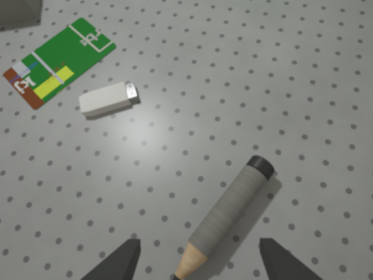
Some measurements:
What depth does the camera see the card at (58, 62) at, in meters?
I'd estimate 0.246 m.
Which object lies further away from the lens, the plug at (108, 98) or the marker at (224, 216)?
The plug is more distant.
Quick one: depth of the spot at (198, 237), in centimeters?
Estimated at 16.0 cm.
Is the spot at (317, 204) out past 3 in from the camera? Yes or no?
Yes
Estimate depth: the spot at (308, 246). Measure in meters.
It's roughly 0.166 m from the lens.
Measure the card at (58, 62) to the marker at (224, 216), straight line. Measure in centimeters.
About 19.1 cm apart.
